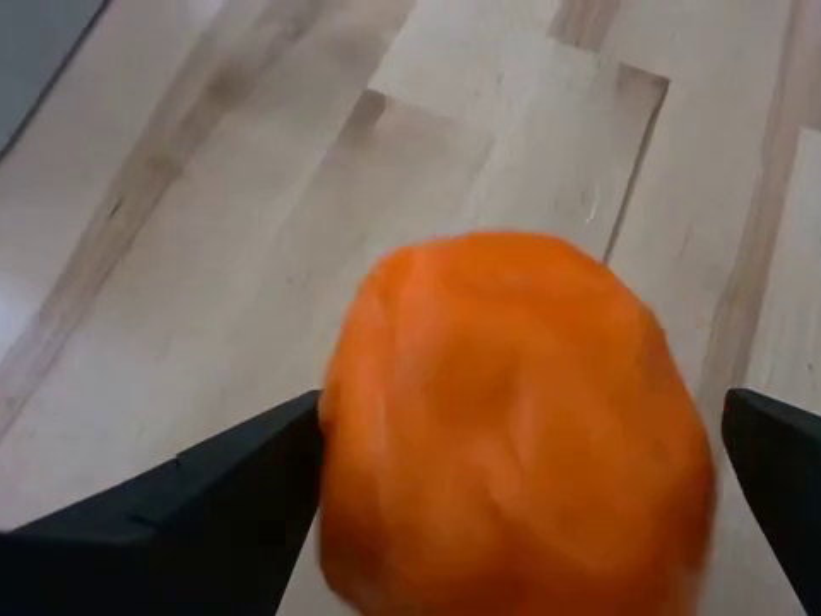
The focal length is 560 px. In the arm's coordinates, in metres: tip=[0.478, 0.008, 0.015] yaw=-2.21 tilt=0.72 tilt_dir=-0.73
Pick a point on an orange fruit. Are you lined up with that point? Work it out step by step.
Orange fruit: pixel (517, 478)
Going straight down, the gripper lands at: (533, 409)
Gap right in the picture ≈ -0.007 m
Gap up in the picture ≈ -0.015 m
Picture right, in the arm's axes = (cos(yaw), sin(yaw)) = (cos(-2.21), sin(-2.21)) = (-0.597, -0.803)
Picture up, in the arm's axes = (-sin(yaw), cos(yaw)) = (0.803, -0.597)
Move = gap right × picture right + gap up × picture up = -0.007 × (-0.597, -0.803) + (-0.015) × (0.803, -0.597) = (-0.008, 0.015) m
Target = tip + move = (0.478, 0.008) + (-0.008, 0.015) = (0.470, 0.023) m
Distance to move = √((-0.008)² + 0.015²) = 0.017 m
Lined up (within 0.02 m)? 0.017 < 0.02, so yes
